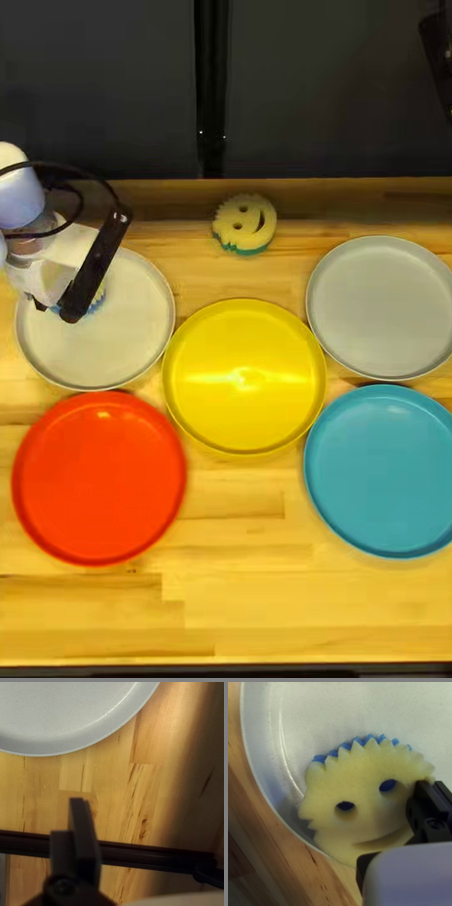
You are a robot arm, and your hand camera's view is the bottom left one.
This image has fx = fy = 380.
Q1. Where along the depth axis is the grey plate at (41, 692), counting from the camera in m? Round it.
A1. 0.37

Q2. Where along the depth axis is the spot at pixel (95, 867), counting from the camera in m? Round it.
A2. 0.11

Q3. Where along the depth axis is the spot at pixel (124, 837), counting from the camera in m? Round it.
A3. 0.44

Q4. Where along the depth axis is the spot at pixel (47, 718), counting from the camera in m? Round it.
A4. 0.38

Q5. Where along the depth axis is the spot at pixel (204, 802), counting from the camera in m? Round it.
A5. 0.43

